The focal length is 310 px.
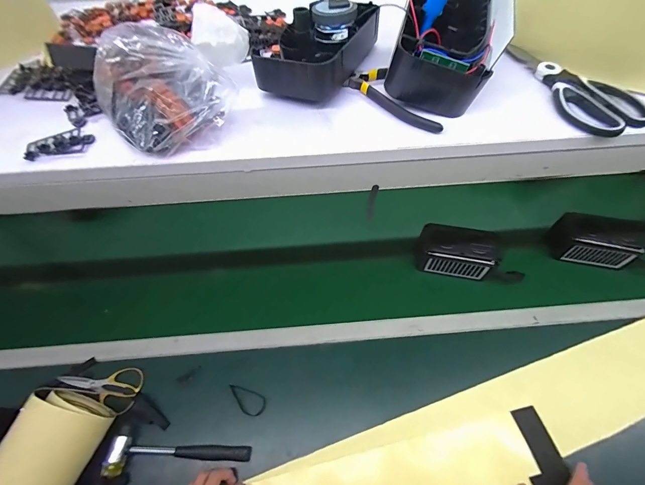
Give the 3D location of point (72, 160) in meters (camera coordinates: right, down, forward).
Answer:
(-0.240, -0.078, 0.299)

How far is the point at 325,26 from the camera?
14.79 inches

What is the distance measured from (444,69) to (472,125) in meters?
0.06

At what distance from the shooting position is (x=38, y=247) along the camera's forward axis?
3.248 ft

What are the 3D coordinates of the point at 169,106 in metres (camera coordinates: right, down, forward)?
(-0.149, -0.131, 0.303)

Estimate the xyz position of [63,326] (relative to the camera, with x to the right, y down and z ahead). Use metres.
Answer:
(-0.740, 0.239, 0.892)

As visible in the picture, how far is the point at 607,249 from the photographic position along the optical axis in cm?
74.2

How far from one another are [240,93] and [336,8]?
16.3 cm

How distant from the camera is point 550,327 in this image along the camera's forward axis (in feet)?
2.28

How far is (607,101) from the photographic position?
1.071 ft

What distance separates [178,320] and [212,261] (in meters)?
0.21

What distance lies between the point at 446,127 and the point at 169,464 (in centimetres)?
73.8

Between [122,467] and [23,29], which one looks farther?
[122,467]

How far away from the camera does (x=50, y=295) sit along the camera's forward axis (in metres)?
0.88

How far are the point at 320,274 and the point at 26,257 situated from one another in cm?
95.5

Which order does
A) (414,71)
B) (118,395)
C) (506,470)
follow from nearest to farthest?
(414,71)
(506,470)
(118,395)

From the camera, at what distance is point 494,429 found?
0.59 m

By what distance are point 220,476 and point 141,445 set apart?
0.18 meters

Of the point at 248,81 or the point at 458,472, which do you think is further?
the point at 458,472

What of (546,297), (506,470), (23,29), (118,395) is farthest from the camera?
(546,297)

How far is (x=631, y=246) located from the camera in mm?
724

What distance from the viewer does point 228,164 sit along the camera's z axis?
0.30 meters

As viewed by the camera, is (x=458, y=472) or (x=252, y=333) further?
(x=252, y=333)
